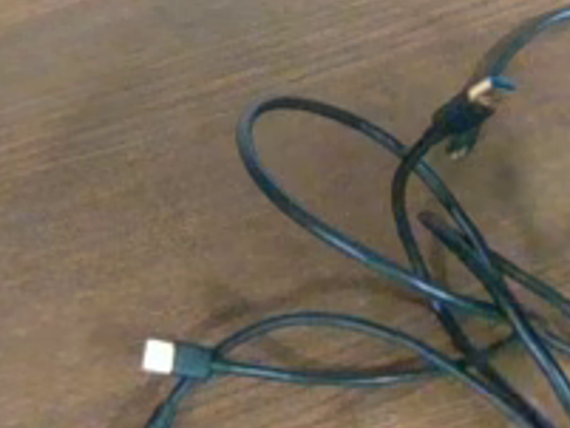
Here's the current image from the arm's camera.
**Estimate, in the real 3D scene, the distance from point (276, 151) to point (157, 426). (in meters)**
0.152 m

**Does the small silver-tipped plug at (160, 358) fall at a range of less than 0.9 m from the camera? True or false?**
True

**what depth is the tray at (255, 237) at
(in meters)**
I can't tell, because I don't see any tray.

